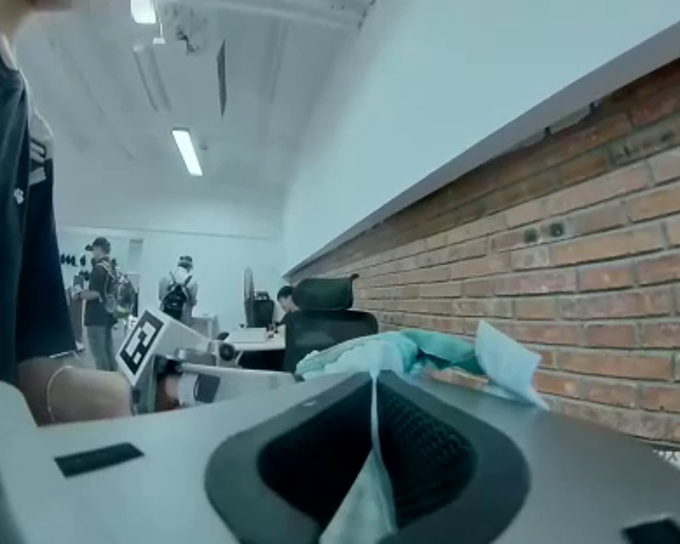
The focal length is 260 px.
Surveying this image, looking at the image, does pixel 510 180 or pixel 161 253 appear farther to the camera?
pixel 161 253

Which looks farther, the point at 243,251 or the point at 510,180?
the point at 243,251

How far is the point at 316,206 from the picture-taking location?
219.4 centimetres

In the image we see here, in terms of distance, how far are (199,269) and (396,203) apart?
14.352ft

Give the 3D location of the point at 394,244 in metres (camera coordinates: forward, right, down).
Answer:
(1.188, 0.252, -0.124)

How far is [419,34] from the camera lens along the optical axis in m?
0.71

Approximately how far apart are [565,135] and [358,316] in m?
0.89

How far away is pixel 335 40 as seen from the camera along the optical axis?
5.852ft

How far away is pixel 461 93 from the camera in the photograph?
0.55m

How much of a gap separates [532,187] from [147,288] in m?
5.39

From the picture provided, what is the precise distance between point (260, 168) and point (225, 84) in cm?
206.8

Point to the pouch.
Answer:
[353, 541]

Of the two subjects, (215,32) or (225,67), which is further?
(225,67)

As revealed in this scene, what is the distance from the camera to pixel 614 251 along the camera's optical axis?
1.116 feet

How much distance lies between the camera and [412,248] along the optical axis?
41.44 inches

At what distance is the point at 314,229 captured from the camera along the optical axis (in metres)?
2.22

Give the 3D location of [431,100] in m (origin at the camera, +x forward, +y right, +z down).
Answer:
(0.681, 0.273, -0.535)

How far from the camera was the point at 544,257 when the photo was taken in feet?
1.62
